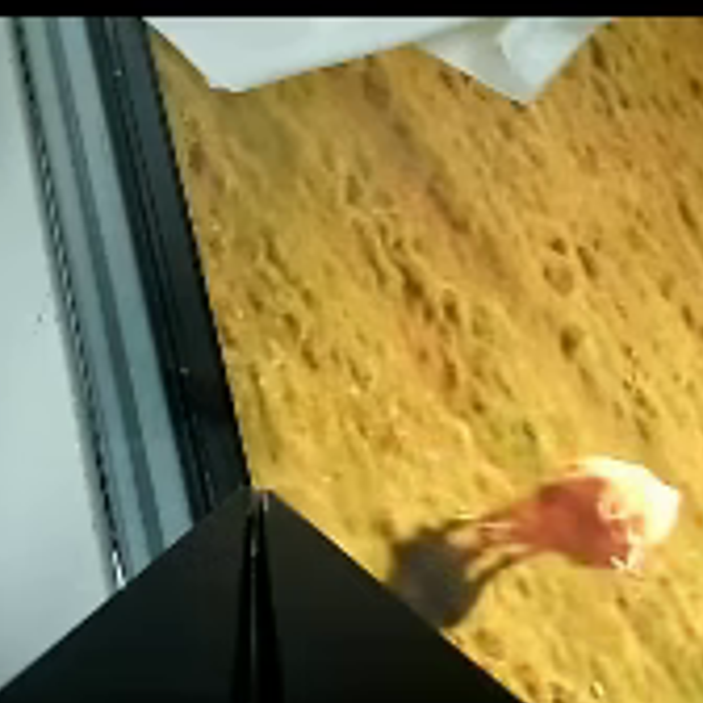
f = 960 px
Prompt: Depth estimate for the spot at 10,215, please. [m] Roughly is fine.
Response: 0.55

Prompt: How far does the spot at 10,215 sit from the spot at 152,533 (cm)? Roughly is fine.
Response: 21

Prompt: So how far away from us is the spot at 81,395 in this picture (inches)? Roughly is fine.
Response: 20

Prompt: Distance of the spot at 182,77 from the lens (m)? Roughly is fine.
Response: 0.56

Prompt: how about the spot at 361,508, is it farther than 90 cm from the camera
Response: nope

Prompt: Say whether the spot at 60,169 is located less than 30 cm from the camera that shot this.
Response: nope

